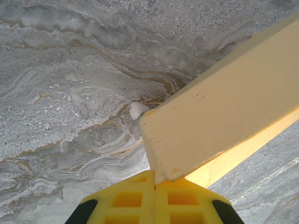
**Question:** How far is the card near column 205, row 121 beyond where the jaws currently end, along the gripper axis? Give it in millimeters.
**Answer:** Approximately 14mm

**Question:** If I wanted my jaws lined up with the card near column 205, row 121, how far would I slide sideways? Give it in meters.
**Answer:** Right by 0.026m

